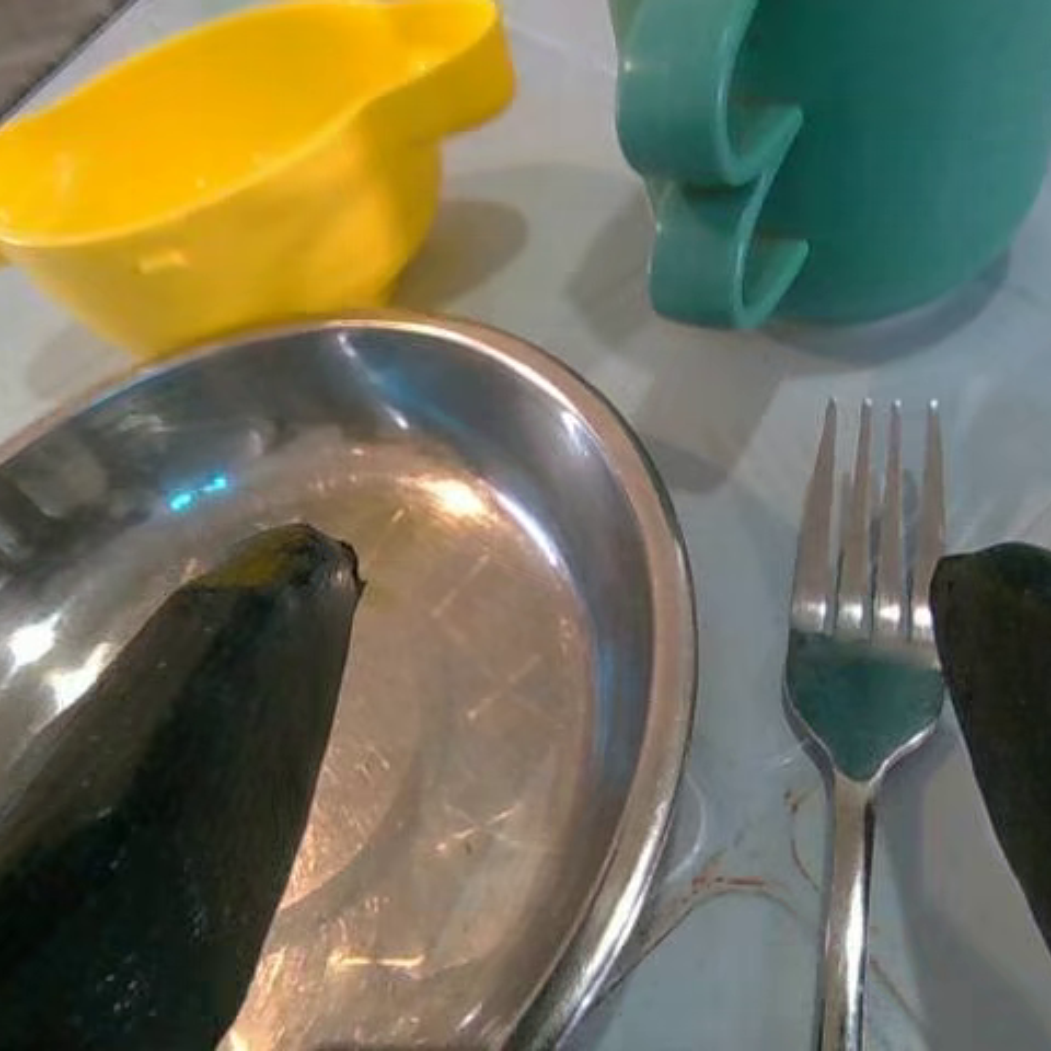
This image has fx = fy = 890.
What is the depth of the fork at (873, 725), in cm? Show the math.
Physical size ≈ 1.7 cm
Edges: (804, 725), (933, 725)
Size in pixels = 933 - 804 = 129 px
Depth = focal length · physical size / size in pixels = 890 · 1.7 / 129 = 11.7 cm
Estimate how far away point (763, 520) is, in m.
0.153
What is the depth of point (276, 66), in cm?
23.1
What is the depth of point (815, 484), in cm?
15.2
